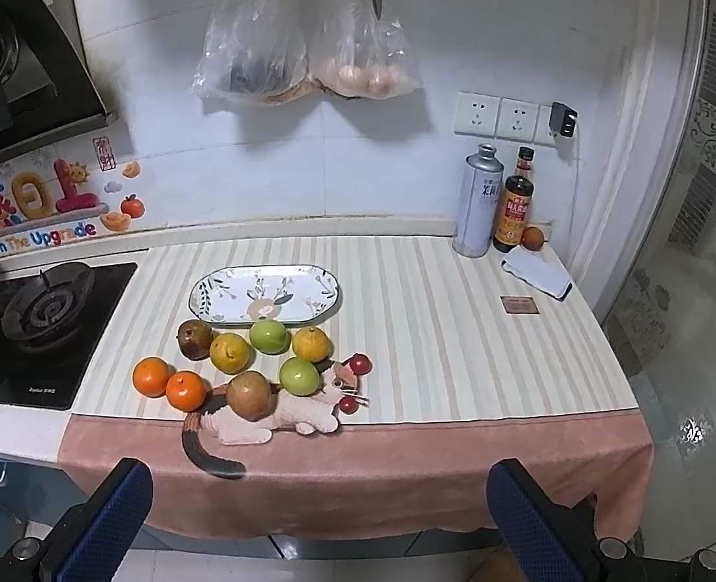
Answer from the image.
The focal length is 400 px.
In camera coordinates, the surface at (x=240, y=250) has a depth of 87.0 cm.
In camera coordinates, the surface at (x=633, y=249) has a depth of 75.9 cm.
In camera coordinates, the surface at (x=534, y=109) has a depth of 72.2 cm.
In camera coordinates, the surface at (x=58, y=170) has a depth of 72.1 cm.
